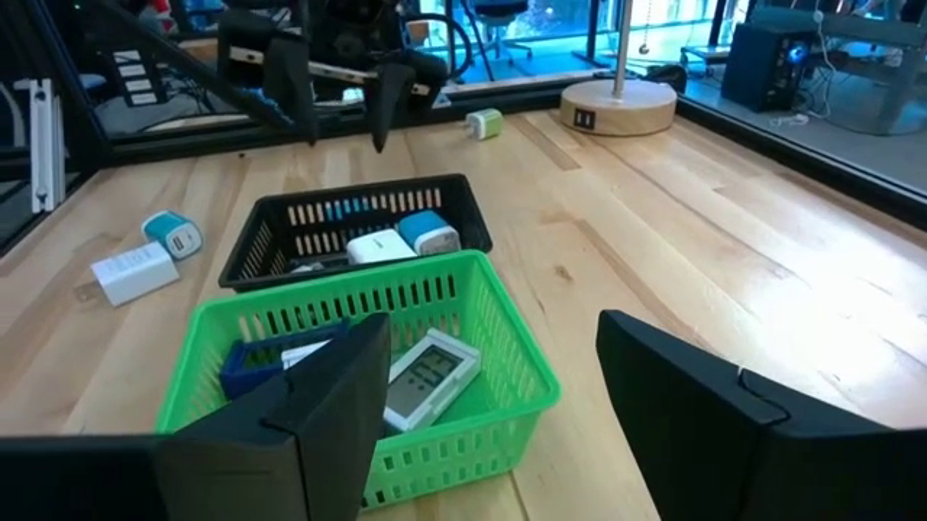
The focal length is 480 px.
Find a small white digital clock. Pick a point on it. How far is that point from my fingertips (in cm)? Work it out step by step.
Where the fingertips would meet: pixel (506, 338), depth ≈ 10.9 cm
Small white digital clock: pixel (436, 369), depth ≈ 24.8 cm
Ahead = object depth - fingertip depth = 24.8 - 10.9 = 13.9 cm
Right of the fingertips ≈ -2.3 cm
Down from the fingertips ≈ 4.0 cm
Distance = sqrt(ahead^2 + right^2 + down^2) = sqrt(13.9^2 + (-2.3)^2 + 4.0^2) = 14.6 cm
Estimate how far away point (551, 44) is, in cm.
447.7
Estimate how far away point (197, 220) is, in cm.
44.1
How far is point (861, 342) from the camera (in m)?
0.264
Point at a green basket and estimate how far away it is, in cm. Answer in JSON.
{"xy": [439, 291], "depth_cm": 26.9}
